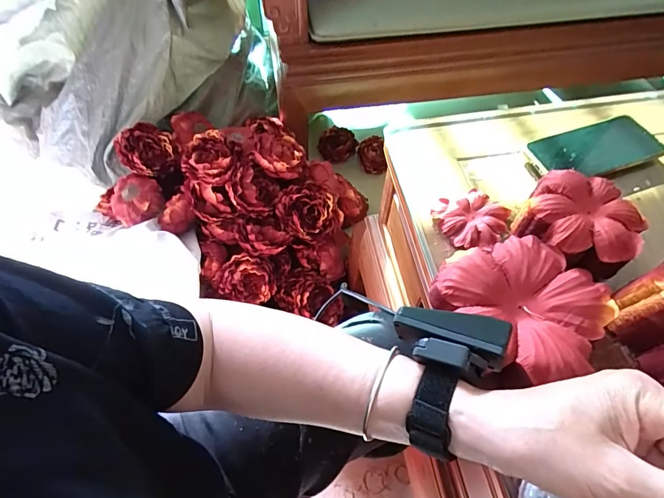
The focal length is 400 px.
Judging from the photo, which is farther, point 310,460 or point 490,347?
point 310,460

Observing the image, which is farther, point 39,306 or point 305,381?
point 305,381

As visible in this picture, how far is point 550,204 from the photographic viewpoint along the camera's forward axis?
39.7 centimetres

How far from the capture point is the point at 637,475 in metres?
0.19

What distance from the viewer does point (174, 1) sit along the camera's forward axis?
30.14 inches

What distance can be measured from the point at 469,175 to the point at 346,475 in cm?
60.9

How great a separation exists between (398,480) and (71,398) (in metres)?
0.73

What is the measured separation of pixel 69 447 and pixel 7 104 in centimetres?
102.9

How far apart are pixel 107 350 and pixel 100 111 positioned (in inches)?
31.61

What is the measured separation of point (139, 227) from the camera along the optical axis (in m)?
0.80

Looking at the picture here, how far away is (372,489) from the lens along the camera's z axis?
2.499 feet

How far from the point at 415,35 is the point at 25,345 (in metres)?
0.86

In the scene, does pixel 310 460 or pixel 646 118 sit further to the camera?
pixel 646 118

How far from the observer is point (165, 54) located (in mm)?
804

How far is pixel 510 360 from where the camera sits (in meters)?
0.32

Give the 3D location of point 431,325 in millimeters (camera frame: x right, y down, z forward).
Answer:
(64, 50, 260)

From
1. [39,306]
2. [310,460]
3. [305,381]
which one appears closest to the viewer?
[39,306]

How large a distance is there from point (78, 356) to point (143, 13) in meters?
0.75

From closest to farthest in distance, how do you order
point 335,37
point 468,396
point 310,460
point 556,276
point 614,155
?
point 468,396 → point 556,276 → point 310,460 → point 614,155 → point 335,37

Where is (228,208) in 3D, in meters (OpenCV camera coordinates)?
(-0.208, -0.079, 0.797)

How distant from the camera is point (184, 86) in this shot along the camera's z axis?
0.89m

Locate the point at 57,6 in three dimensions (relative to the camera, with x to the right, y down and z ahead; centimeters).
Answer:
(-50.0, -44.0, 72.1)

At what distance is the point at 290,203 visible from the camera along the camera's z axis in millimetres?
771
